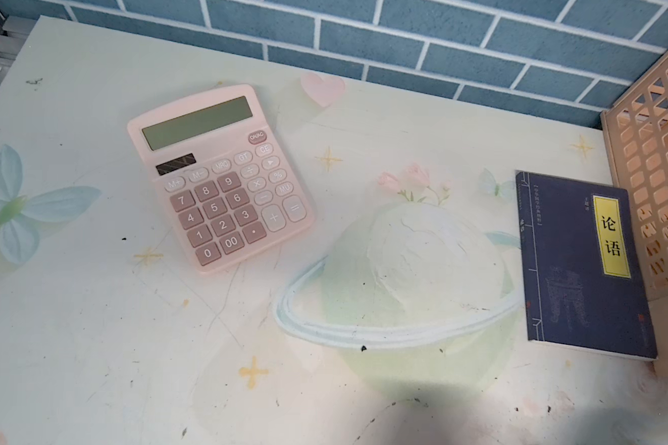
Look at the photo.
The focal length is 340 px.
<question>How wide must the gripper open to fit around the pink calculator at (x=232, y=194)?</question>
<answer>Looks like 12 cm.</answer>
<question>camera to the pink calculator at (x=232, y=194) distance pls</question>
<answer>Close to 31 cm.</answer>
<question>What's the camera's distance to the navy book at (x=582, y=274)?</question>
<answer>I'd estimate 36 cm.</answer>
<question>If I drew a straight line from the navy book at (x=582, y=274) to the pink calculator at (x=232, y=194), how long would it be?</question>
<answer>Looks like 36 cm.</answer>
